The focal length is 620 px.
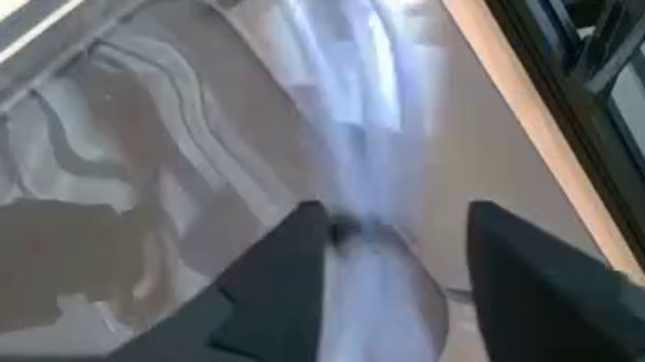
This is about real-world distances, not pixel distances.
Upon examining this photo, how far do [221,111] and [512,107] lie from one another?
0.142 m

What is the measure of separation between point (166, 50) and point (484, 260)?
0.451 feet

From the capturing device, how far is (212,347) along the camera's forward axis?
6.3 centimetres

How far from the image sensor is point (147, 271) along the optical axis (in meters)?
0.189

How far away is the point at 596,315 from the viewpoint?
71mm

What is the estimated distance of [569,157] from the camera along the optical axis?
0.294 metres

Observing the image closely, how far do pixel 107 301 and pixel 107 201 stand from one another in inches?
1.15

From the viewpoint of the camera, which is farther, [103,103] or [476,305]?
[103,103]

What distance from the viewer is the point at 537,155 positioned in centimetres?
28.1

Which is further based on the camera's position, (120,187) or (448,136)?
(448,136)

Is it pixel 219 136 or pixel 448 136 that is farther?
pixel 448 136

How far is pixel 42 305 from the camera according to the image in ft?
0.572

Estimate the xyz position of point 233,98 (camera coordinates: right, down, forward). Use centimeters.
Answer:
(-3.0, -2.8, 20.8)

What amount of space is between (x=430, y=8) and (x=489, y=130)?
5.9cm

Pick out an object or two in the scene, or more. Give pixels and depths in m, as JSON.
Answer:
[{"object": "grey tray", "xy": [84, 197], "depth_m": 0.181}]

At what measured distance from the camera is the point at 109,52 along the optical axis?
0.188m

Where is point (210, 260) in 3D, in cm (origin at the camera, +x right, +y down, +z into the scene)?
(-3.6, 2.5, 19.9)

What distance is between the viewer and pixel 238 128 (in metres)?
0.208
